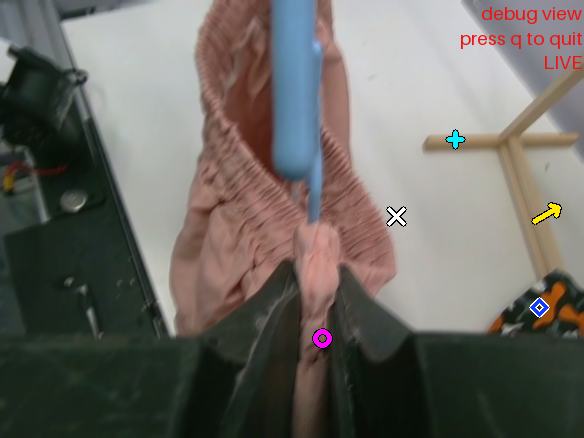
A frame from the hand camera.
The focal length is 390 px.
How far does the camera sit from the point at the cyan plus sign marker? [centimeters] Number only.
59.9
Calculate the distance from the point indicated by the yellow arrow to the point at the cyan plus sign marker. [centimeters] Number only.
20.0
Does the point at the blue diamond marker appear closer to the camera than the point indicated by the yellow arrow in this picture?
yep
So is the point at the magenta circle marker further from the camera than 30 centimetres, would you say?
nope
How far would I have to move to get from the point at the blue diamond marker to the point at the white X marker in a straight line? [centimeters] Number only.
22.3
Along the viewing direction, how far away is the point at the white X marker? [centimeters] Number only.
56.6
